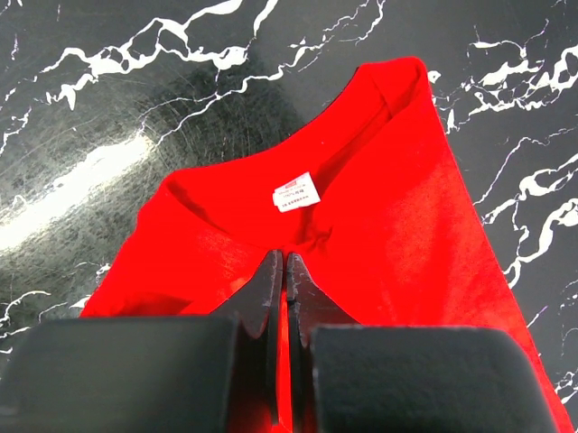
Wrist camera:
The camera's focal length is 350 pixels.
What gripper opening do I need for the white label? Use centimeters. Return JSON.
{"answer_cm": 1.6}
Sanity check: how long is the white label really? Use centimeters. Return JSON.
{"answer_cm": 2.7}
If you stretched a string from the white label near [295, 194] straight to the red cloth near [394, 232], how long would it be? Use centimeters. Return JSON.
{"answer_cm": 7.8}
